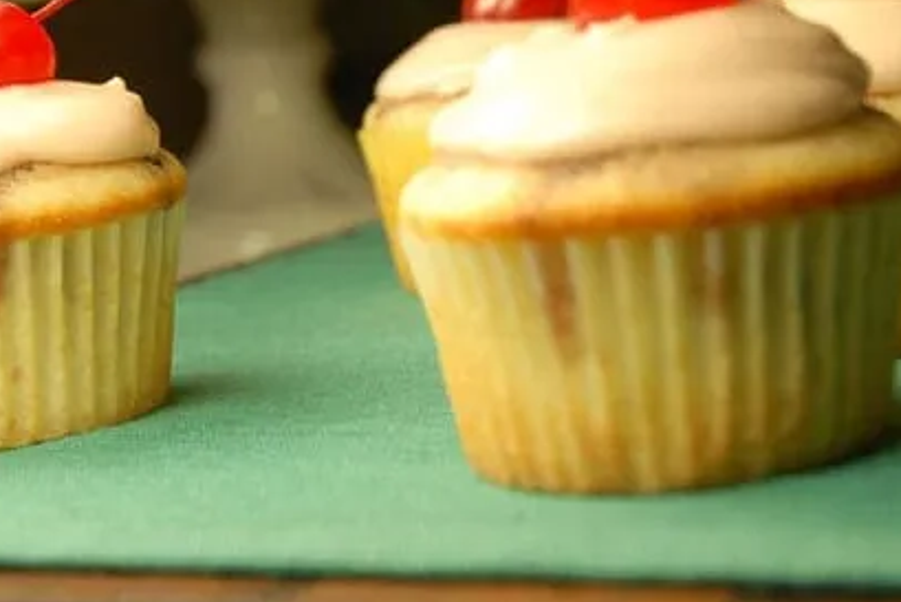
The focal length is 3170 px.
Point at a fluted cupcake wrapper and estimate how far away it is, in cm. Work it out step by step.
Location: (668, 349)
Opposite edges: (443, 371), (893, 327)
Span in pixels = √((893 - 443)² + (371 - 327)²) = 452 px
True span ≈ 6.8 cm
Distance from the camera = focal length · true span / span in pixels = 3170 · 6.8 / 452 = 47.7 cm
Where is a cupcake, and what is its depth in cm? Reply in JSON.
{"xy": [664, 223], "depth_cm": 46.9}
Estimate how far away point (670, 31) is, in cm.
48.1
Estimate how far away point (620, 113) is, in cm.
47.3
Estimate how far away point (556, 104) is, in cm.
47.8
